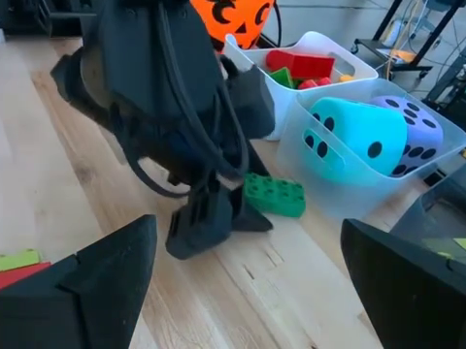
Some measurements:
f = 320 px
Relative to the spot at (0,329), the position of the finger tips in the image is higher.
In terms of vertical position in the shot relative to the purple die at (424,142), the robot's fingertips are further down.
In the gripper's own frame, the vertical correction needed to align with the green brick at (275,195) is 3 inches down.
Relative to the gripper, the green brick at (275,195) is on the right.
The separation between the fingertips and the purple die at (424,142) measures 13 inches.
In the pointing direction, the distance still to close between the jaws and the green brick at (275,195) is 8 inches.
